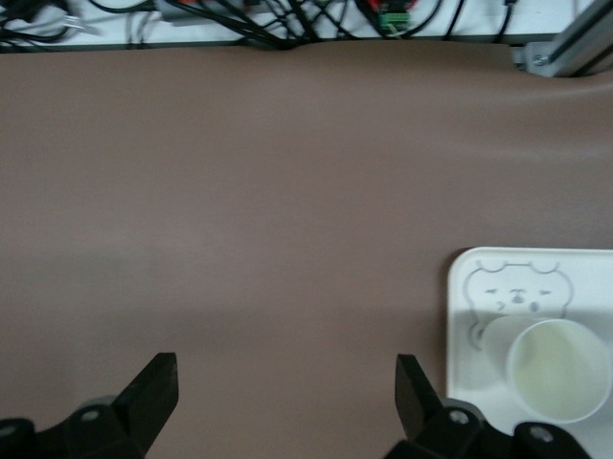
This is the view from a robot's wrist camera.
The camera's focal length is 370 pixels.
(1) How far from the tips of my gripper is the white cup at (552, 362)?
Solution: 12.3 inches
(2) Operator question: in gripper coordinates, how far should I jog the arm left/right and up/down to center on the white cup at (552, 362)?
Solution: right by 9.5 inches, down by 3.1 inches
